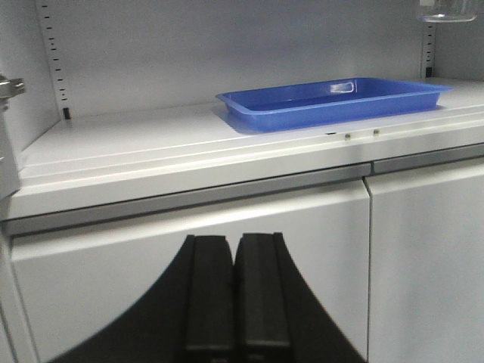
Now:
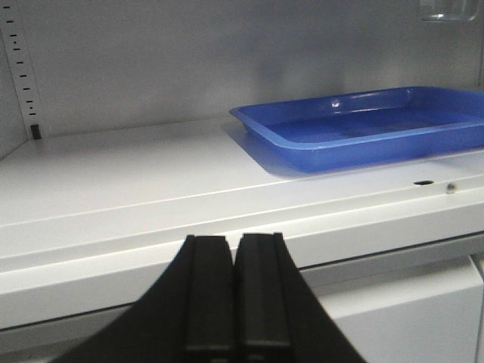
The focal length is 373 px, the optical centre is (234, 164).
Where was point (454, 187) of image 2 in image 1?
[350, 136]
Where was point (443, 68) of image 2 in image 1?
[391, 65]
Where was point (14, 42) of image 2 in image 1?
[52, 44]
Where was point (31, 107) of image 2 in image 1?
[63, 94]
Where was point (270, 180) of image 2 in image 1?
[238, 136]
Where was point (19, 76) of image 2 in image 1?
[55, 69]
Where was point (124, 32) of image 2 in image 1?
[135, 36]
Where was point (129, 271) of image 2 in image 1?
[151, 175]
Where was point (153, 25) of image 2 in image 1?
[157, 31]
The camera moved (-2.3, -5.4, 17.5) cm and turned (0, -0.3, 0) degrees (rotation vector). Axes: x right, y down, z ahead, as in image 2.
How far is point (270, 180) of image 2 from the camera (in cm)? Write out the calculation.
Same point in image 1: (238, 136)
Lens distortion: small
Corrected for the turn = (238, 136) rotated by (0, 0.3, 0) degrees = (240, 136)
Parallax in y = 136 − 180 = -44 px
Pixels from centre = 136 − 164 = -28 px
Depth = (focal length × move down − pixels from centre × move ahead) / parallax = (373 × (-5.4) − (-28) × 17.5) / (-44) = (-2014.2 − (-490)) / (-44) = -1524.2 / (-44) = 34.6 cm
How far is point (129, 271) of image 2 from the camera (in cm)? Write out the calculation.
Same point in image 1: (151, 175)
Lens distortion: small
Corrected for the turn = (151, 175) rotated by (0, 0.3, 0) degrees = (153, 175)
Parallax in y = 175 − 271 = -96 px
Pixels from centre = 175 − 164 = 11 px
Depth = (focal length × move down − pixels from centre × move ahead) / parallax = (373 × (-5.4) − 11 × 17.5) / (-96) = (-2014.2 − 192.5) / (-96) = -2206.7 / (-96) = 23.0 cm
